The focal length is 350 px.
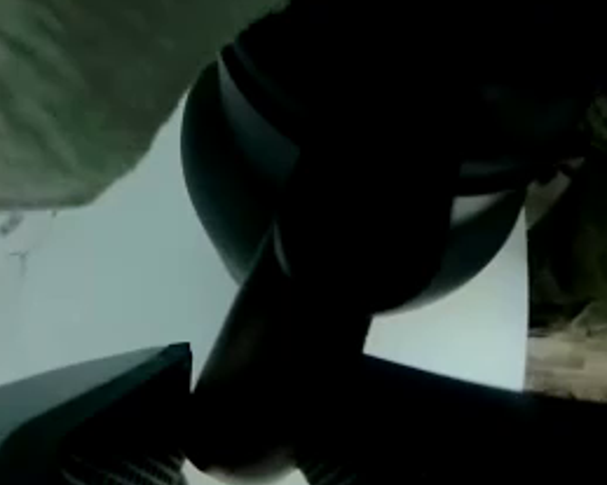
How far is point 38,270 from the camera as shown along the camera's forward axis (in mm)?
235

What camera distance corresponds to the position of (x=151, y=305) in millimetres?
245

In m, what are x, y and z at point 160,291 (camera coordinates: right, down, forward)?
(-0.104, 0.039, 0.249)

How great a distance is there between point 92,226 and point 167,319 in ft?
0.324

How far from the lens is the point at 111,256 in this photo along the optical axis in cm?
24.9

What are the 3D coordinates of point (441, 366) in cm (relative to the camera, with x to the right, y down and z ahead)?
(10.0, 9.1, 25.6)

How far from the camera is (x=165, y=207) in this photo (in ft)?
0.875

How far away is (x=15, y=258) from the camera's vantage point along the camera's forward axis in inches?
9.18

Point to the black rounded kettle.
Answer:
[247, 127]

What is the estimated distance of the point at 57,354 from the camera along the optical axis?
0.732 ft

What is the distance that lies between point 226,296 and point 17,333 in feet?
0.549

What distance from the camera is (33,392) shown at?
45mm

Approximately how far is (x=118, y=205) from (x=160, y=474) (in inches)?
9.47

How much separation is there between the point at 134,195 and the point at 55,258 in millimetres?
84

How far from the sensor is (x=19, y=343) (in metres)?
0.219
